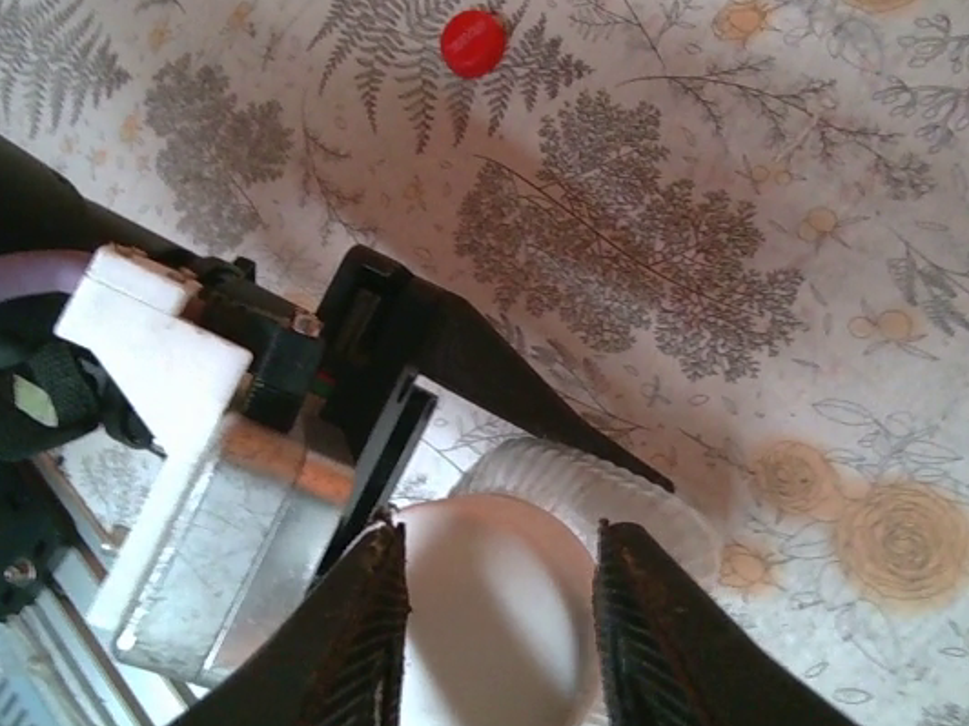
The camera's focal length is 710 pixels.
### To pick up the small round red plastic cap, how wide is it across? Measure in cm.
3.0 centimeters

